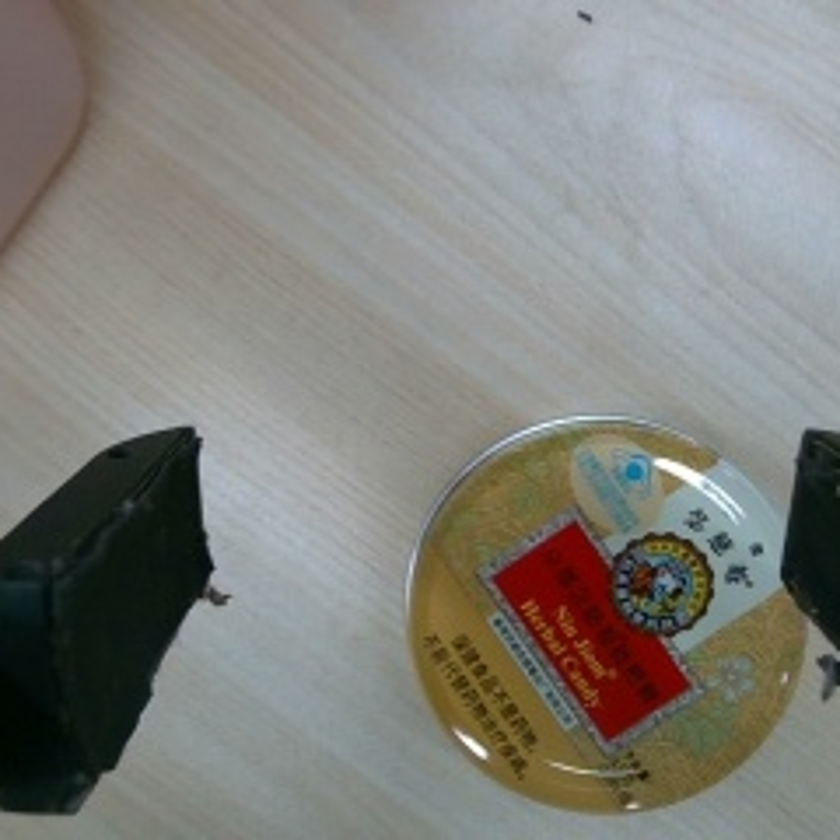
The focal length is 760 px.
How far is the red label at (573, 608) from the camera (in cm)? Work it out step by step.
Actual span ≈ 3.6 cm
Endpoints: (532, 549), (648, 716)
Apparent span = √((648 - 532)² + (716 - 549)²) = 203 px
Depth = focal length · actual span / apparent span = 760 · 3.6 / 203 = 13.5 cm
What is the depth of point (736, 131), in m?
0.15
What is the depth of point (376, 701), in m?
0.16
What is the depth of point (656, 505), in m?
0.13
